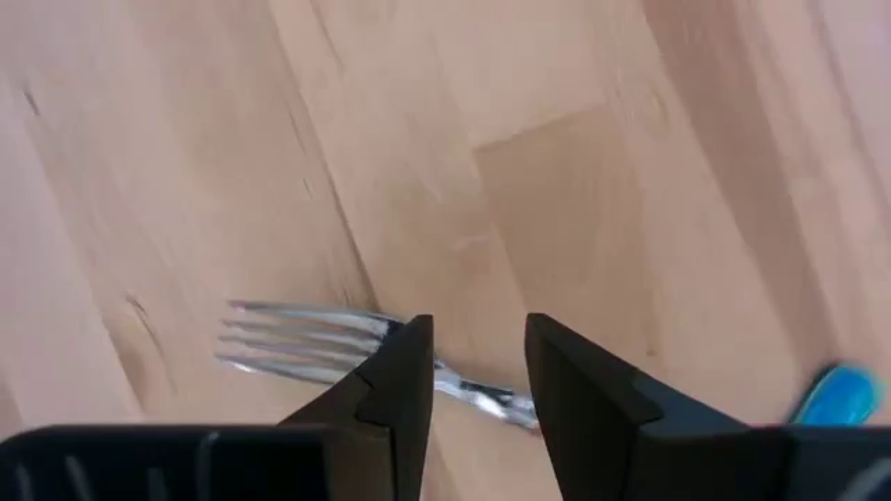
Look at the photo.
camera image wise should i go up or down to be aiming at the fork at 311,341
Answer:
Down.
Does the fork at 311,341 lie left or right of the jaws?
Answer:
Left.
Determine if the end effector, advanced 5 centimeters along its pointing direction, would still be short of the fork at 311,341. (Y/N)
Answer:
N.
